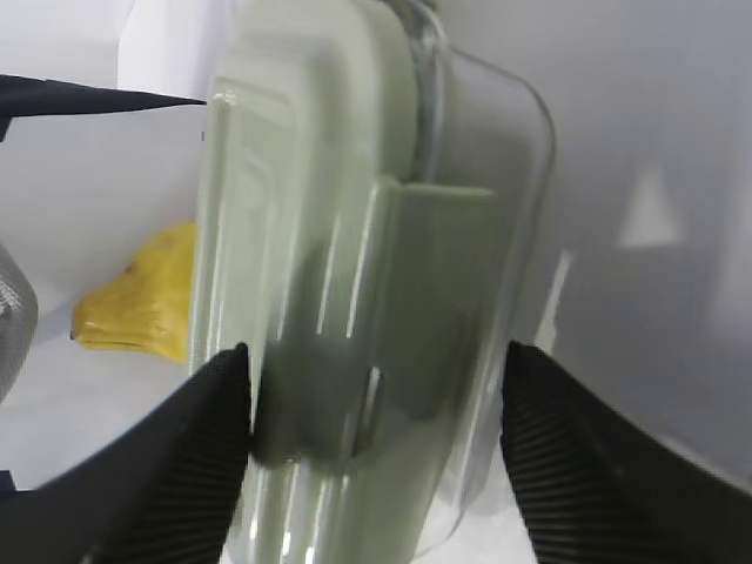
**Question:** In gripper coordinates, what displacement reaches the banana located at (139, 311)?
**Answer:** 104 mm left / 57 mm down / 133 mm forward

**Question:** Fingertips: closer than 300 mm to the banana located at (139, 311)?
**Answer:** Yes

